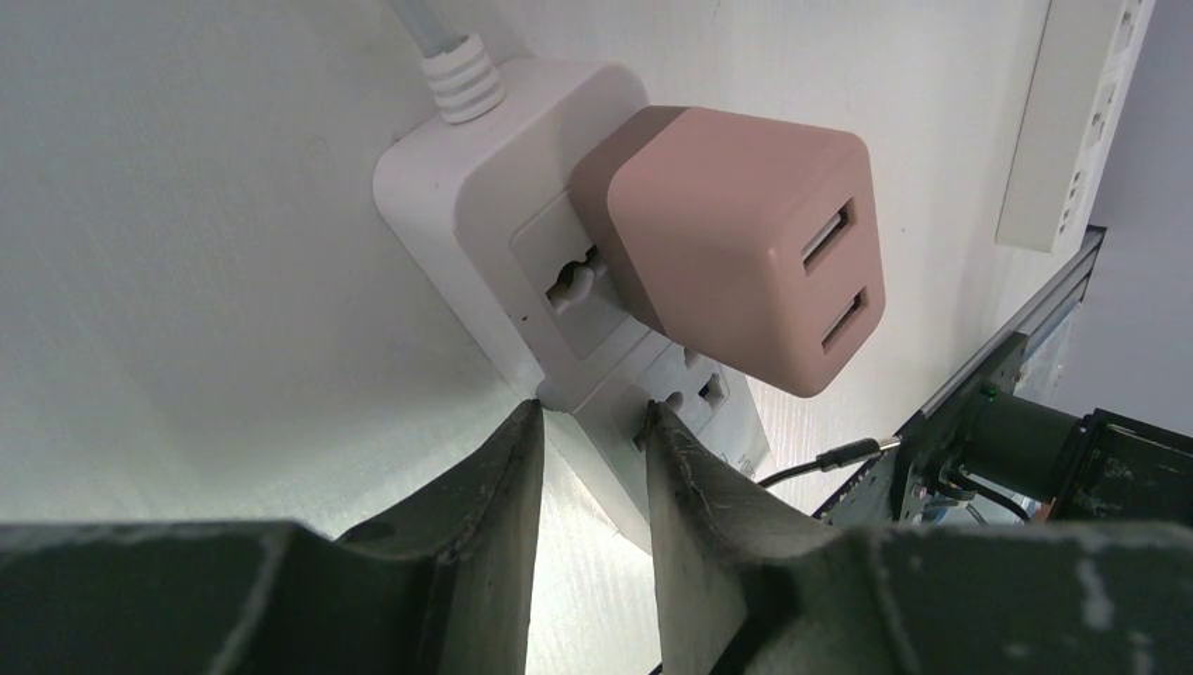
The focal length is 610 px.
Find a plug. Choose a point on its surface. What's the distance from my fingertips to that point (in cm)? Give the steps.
Where the fingertips would meet: pixel (593, 411), depth ≈ 14.9 cm
Plug: pixel (722, 197), depth ≈ 8.5 cm
Ahead = object depth - fingertip depth = 8.5 - 14.9 = -6.4 cm
Right of the fingertips ≈ 1.9 cm
Down from the fingertips ≈ -3.8 cm
Distance = √(ahead² + right² + down²) = √((-6.4)² + 1.9² + (-3.8)²) = 7.7 cm
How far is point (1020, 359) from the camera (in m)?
0.489
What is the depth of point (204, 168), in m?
0.098
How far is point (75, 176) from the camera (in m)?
0.088
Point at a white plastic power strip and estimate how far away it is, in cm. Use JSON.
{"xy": [1095, 48], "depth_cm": 31.3}
